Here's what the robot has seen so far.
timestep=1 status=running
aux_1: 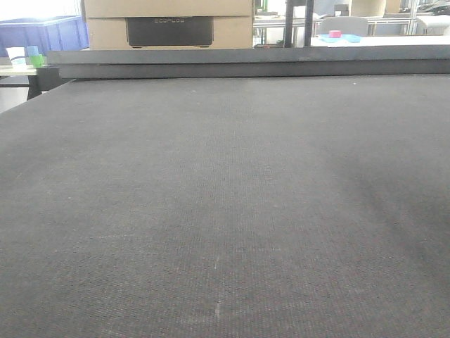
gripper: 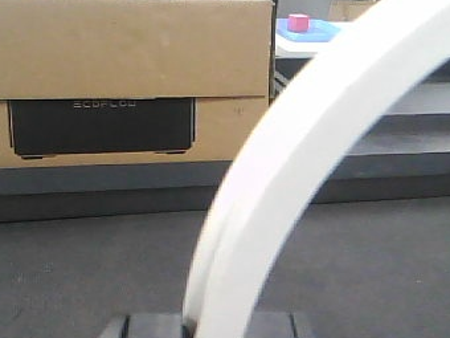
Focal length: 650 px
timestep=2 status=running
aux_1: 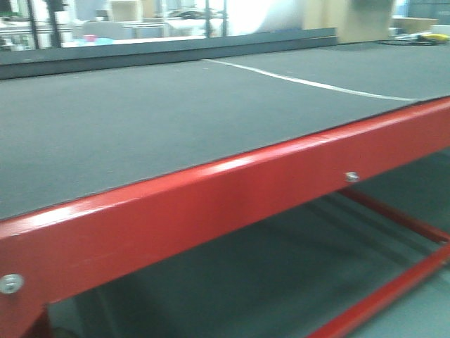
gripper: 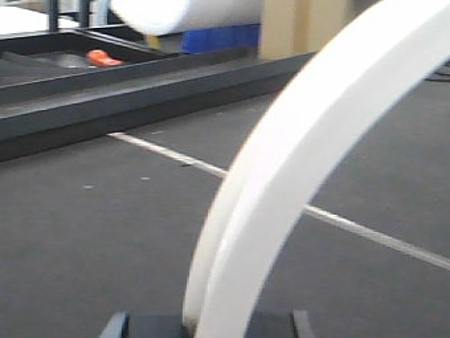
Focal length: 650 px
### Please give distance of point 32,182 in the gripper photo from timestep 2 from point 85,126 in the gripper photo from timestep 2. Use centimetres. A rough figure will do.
22

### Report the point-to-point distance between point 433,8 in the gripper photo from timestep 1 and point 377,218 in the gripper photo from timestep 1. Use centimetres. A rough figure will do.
90

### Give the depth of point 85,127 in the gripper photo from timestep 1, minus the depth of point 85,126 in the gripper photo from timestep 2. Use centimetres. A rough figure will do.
-34

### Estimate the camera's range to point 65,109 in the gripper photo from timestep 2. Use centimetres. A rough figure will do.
116

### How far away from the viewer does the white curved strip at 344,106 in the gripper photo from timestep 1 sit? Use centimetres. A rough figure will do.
8

